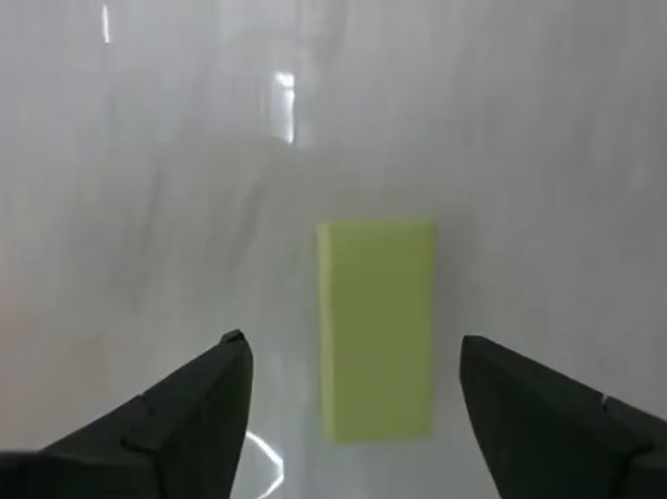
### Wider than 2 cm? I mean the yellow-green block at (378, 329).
yes

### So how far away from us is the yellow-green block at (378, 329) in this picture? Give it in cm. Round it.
13 cm

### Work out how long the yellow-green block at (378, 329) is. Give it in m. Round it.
0.06 m

